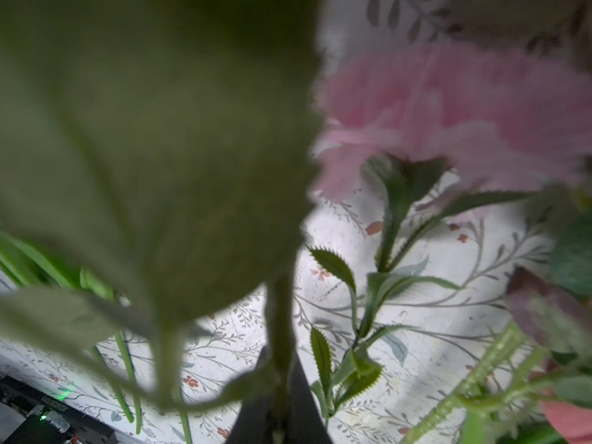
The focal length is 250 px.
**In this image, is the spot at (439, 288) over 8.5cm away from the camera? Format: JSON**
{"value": true}

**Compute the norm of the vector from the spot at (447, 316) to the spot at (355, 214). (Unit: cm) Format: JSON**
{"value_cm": 7.1}

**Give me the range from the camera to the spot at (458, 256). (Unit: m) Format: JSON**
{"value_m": 0.118}

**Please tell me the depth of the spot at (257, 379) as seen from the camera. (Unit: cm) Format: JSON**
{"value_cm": 7.2}

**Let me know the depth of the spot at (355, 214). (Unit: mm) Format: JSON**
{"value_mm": 120}

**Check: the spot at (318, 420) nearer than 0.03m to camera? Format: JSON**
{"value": false}

